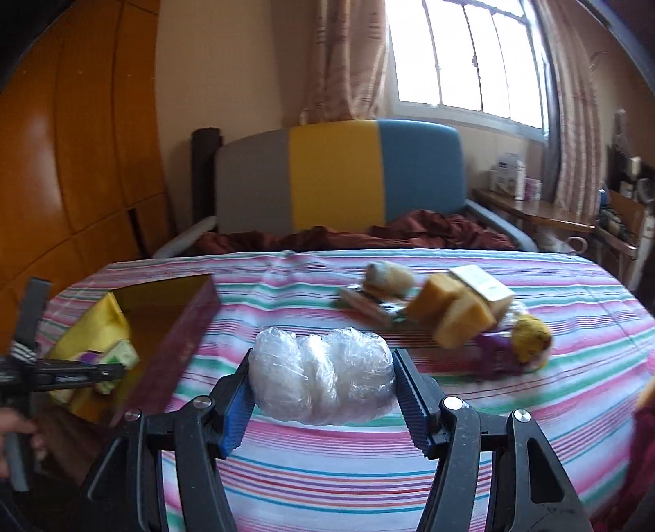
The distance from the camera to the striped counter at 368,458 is 16.1 cm.
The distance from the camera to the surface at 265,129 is 110.1 cm.
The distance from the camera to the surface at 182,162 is 119.1 cm.
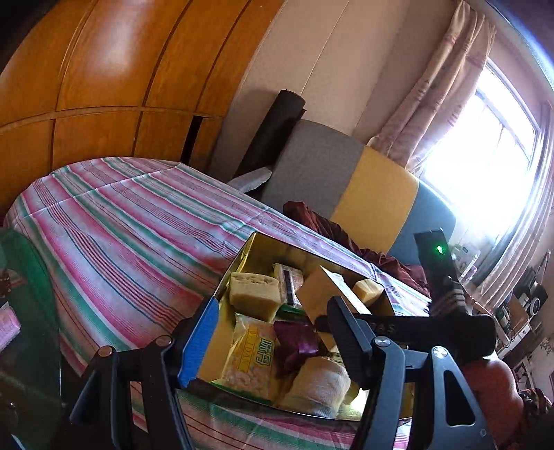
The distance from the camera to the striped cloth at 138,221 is 33.7 cm.
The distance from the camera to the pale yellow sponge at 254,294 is 26.1 cm.
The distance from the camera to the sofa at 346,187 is 101.0 cm.
